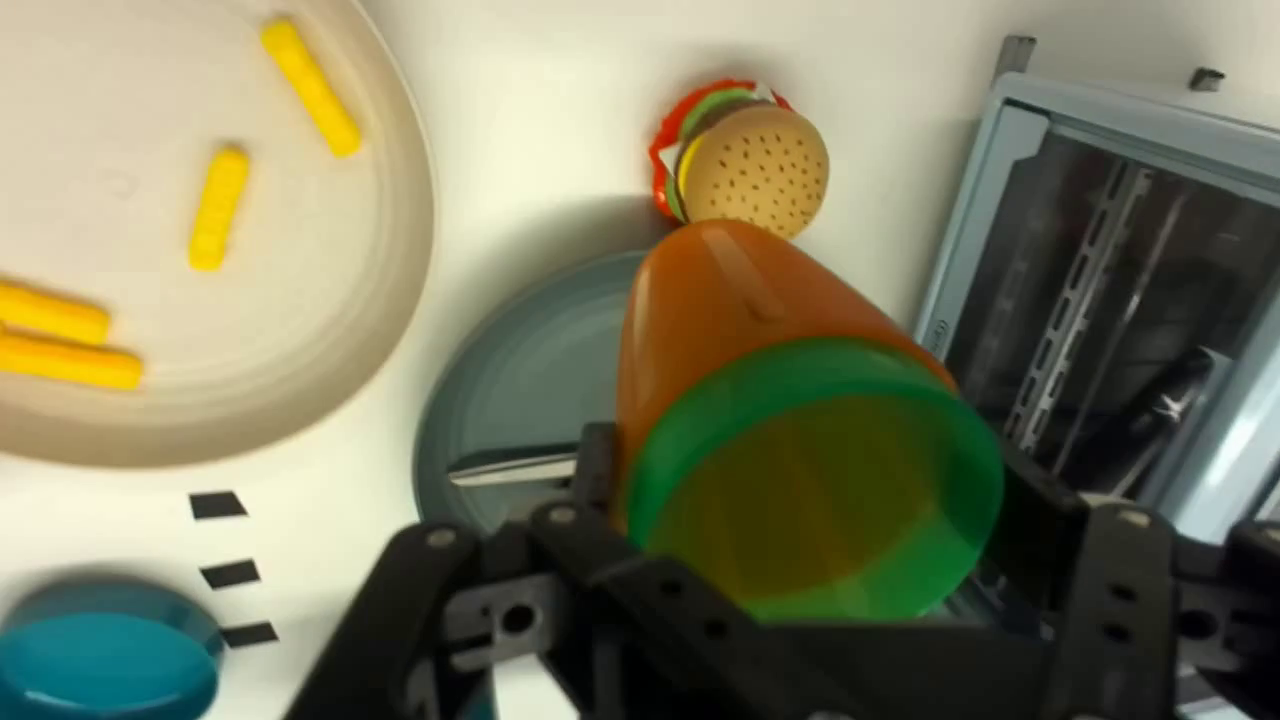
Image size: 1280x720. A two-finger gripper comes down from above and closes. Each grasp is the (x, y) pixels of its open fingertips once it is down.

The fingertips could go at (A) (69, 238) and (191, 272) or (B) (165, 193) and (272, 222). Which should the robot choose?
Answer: B

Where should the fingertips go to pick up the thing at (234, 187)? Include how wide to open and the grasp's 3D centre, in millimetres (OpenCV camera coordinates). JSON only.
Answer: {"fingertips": [[170, 190], [264, 222]], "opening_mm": 36, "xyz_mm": [-180, -65, 312]}

